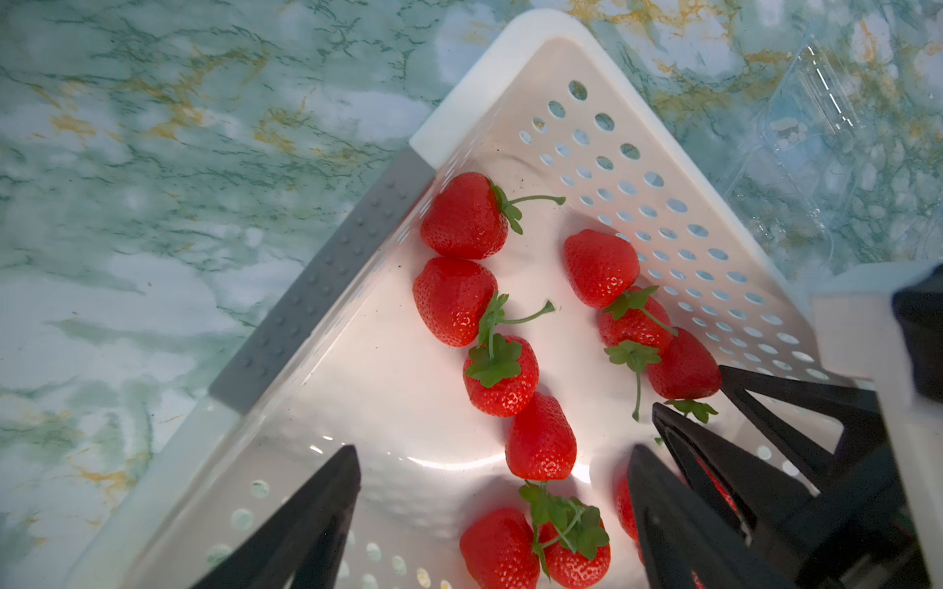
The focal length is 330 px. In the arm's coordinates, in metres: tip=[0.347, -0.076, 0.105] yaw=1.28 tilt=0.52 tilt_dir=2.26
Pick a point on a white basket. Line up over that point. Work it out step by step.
White basket: pixel (368, 387)
Going straight down, the gripper lands at: (435, 365)
Offset right in the picture: about -0.036 m
Offset up in the picture: about -0.008 m
Picture right, in the arm's axes = (cos(yaw), sin(yaw)) = (cos(1.28), sin(1.28)) = (0.287, 0.958)
Picture up, in the arm's axes = (-sin(yaw), cos(yaw)) = (-0.958, 0.287)
Move = offset right * picture right + offset up * picture up = -0.036 * (0.287, 0.958) + (-0.008) * (-0.958, 0.287) = (-0.003, -0.037) m
Target = tip + move = (0.347, -0.076) + (-0.003, -0.037) = (0.344, -0.113) m
Distance to move = sqrt((-0.003)^2 + (-0.037)^2) = 0.037 m
Already lined up (within 0.02 m)? 0.037 >= 0.02, so no
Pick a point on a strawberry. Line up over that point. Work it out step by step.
Strawberry: pixel (463, 229)
Going straight down, the gripper lands at: (435, 365)
Offset right in the picture: about 0.008 m
Offset up in the picture: about 0.069 m
Picture right, in the arm's axes = (cos(yaw), sin(yaw)) = (cos(1.28), sin(1.28)) = (0.287, 0.958)
Picture up, in the arm's axes = (-sin(yaw), cos(yaw)) = (-0.958, 0.287)
Move = offset right * picture right + offset up * picture up = 0.008 * (0.287, 0.958) + 0.069 * (-0.958, 0.287) = (-0.064, 0.027) m
Target = tip + move = (0.347, -0.076) + (-0.064, 0.027) = (0.283, -0.049) m
Distance to move = sqrt((-0.064)^2 + 0.027^2) = 0.069 m
Already lined up (within 0.02 m)? 0.069 >= 0.02, so no
